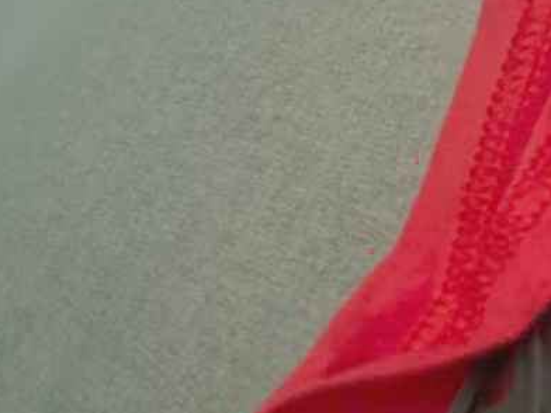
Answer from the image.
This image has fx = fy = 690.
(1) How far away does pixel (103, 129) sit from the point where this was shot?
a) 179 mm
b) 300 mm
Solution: b)
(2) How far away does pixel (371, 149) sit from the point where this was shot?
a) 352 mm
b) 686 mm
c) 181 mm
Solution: c)
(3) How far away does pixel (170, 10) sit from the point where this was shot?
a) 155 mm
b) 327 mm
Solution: b)
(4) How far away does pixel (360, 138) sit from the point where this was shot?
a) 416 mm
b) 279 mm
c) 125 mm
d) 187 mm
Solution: d)
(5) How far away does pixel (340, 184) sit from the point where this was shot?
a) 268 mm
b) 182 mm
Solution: b)
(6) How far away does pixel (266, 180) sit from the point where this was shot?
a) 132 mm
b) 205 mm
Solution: b)
